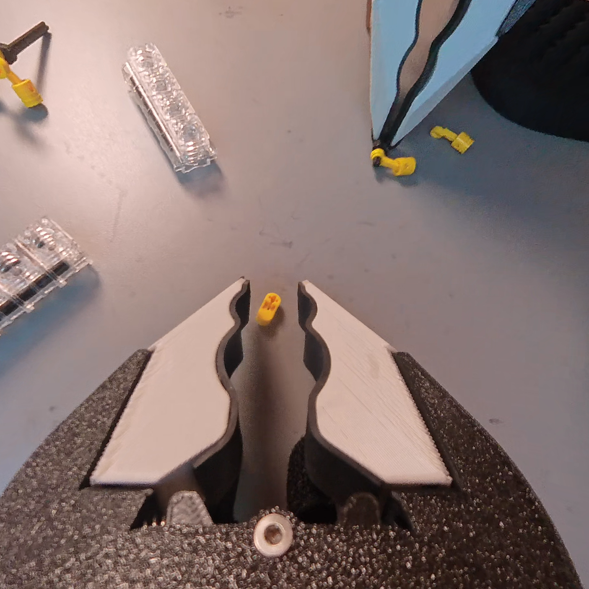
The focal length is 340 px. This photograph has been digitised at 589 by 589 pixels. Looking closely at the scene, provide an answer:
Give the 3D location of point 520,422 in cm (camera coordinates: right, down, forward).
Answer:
(11.5, 6.7, 17.3)

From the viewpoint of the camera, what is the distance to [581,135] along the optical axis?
0.259 meters

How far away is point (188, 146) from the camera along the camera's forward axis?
6.86 inches

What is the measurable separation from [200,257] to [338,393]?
0.373 feet

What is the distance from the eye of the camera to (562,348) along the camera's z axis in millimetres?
195

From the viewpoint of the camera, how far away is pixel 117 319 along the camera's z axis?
0.490 feet

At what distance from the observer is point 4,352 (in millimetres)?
134

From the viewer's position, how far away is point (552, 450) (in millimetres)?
171

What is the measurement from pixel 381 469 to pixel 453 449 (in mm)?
17

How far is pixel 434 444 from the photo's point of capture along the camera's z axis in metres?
0.070

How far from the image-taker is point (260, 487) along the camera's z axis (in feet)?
0.447

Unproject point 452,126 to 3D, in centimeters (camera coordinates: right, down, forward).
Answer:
(10.4, -11.0, 24.1)

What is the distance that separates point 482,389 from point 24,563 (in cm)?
18.9

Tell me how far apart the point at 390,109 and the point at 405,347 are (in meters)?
0.133

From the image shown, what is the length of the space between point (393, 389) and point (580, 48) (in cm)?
32.6

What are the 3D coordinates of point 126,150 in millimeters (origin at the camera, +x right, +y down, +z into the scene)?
(-90, -75, 182)

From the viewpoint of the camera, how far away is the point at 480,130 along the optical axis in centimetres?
24.6

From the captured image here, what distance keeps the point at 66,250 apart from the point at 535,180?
281 mm
